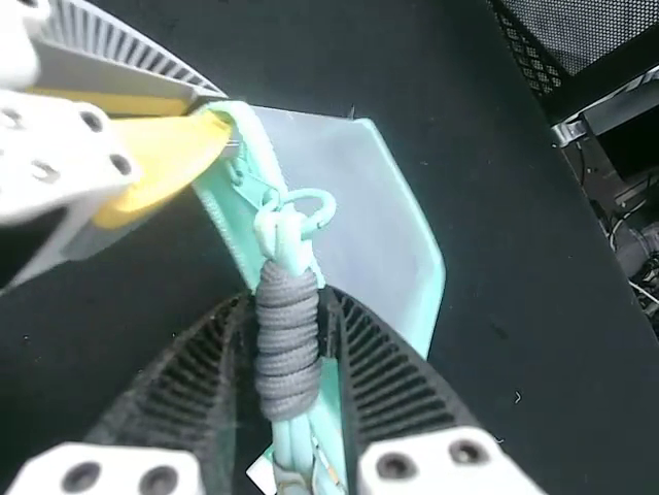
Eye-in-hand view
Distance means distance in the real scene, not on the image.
As the crow flies, the point at (x=69, y=397) to the point at (x=300, y=252) is 19 centimetres.
Measured from the camera, the point at (x=83, y=107) is 11 centimetres away.
In this photo, of the point at (x=69, y=397) and the point at (x=255, y=335), the more distant one is the point at (x=69, y=397).
Seen from the camera, the point at (x=139, y=122) lies at a depth of 13 centimetres.
Measured from the camera, the point at (x=73, y=160) is 10 centimetres away.
Of the point at (x=210, y=418) and the point at (x=300, y=252), the more distant from the viewpoint is the point at (x=300, y=252).
The straight-line distance between the point at (x=83, y=107) and the point at (x=255, y=335) is 7 centimetres.
